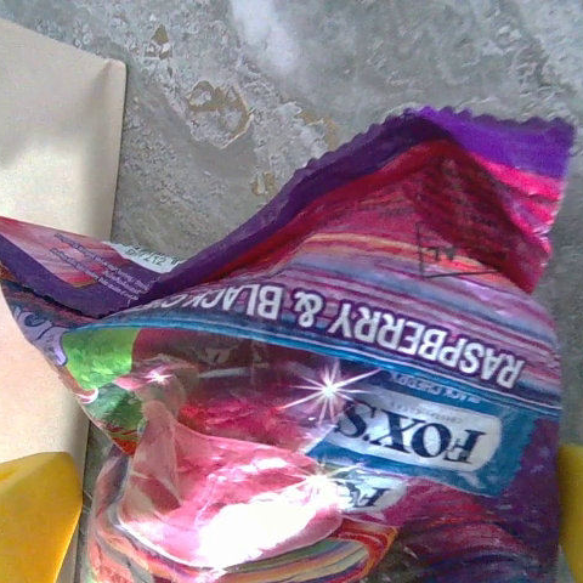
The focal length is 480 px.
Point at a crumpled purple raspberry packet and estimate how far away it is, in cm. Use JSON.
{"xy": [403, 281], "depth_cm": 7.1}
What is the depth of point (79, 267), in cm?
10.7
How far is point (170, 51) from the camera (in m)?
0.133
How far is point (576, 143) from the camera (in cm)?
9.0
